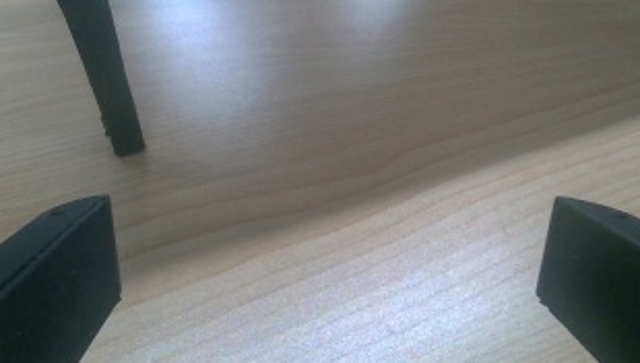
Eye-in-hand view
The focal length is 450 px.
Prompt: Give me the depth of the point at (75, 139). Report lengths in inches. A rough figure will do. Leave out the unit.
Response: 6

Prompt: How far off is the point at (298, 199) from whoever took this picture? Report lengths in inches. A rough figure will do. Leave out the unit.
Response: 6

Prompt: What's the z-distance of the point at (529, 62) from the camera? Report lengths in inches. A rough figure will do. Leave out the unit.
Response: 9

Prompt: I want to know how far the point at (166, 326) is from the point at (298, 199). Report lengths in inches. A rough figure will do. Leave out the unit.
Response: 2

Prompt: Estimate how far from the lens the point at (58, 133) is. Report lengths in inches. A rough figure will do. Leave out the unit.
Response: 6

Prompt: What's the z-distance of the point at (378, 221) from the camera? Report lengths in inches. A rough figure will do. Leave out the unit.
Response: 6

